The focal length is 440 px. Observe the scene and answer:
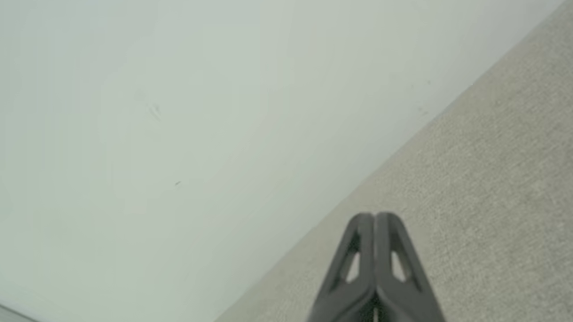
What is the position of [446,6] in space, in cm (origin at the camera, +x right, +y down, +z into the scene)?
(20.9, -20.4, 56.0)

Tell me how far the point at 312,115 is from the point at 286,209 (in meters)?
0.20

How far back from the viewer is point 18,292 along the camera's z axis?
1.05 meters

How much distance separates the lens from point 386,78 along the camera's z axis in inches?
24.63

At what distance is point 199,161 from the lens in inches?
30.17

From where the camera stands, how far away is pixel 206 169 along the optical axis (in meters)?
0.77

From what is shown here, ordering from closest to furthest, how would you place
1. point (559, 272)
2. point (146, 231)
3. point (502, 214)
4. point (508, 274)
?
1. point (559, 272)
2. point (508, 274)
3. point (502, 214)
4. point (146, 231)

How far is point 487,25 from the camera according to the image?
1.831 ft

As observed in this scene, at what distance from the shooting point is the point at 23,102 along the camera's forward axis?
775 millimetres

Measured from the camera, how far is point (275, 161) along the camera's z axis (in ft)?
2.42

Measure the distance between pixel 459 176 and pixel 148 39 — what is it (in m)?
0.52

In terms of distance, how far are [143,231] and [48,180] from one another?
0.589 ft

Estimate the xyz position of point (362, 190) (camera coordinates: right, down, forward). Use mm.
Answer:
(83, 32, 472)

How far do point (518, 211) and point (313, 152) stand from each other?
495mm

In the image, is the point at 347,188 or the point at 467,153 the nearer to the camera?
the point at 467,153

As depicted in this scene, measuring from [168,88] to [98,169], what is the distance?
22.2 cm

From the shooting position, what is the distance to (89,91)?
2.428ft

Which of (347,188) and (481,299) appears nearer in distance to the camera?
(481,299)

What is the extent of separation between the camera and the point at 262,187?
0.77 meters

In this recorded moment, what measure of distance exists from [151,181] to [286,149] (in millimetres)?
254

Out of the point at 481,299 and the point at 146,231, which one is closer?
the point at 481,299

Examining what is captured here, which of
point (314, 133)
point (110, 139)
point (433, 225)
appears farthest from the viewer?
point (110, 139)

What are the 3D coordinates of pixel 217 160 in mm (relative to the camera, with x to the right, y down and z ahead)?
(-111, 0, 759)
